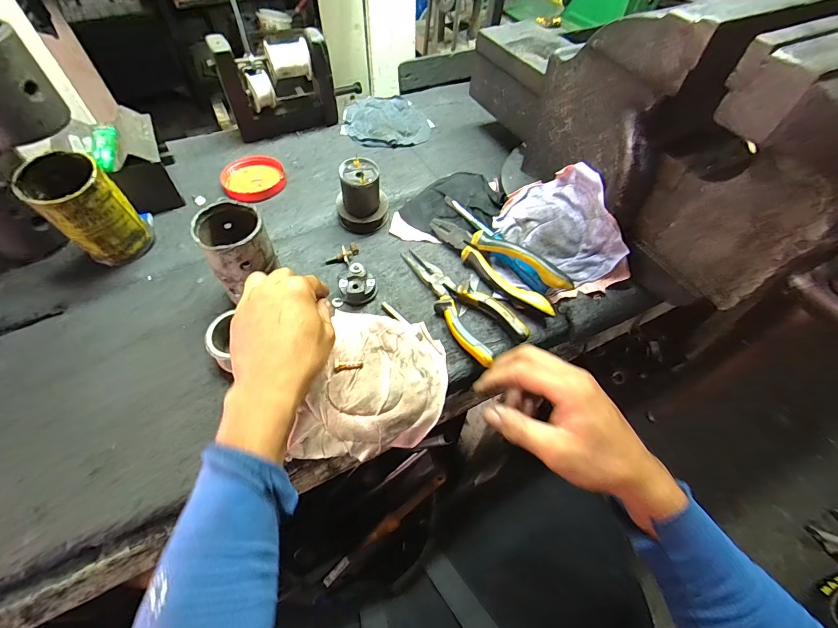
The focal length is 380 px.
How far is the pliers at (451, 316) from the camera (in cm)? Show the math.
Edge pixels: (401, 253), (529, 337)
Physical size parallel to the image plane ≈ 18.2 cm
Size in the image = √((529 − 401)² + (337 − 253)²) = 153 px
Distance = focal length × physical size ÷ size in the image = 380 × 18.2 ÷ 153 = 45.2 cm
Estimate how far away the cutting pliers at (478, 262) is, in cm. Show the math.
Edge pixels: (434, 218), (568, 289)
Physical size parallel to the image plane ≈ 19.0 cm
Size in the image = √((568 − 434)² + (289 − 218)²) = 152 px
Distance = focal length × physical size ÷ size in the image = 380 × 19.0 ÷ 152 = 47.5 cm
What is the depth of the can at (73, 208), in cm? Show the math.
Edge pixels: (31, 159), (146, 252)
Physical size parallel to the image plane ≈ 17.4 cm
Size in the image = √((146 − 31)² + (252 − 159)²) = 148 px
Distance = focal length × physical size ÷ size in the image = 380 × 17.4 ÷ 148 = 44.7 cm
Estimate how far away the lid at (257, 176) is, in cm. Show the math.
Edge pixels: (219, 179), (286, 179)
Physical size parallel to the image plane ≈ 10.1 cm
Size in the image = 286 − 219 = 67 px
Distance = focal length × physical size ÷ size in the image = 380 × 10.1 ÷ 67 = 57.3 cm
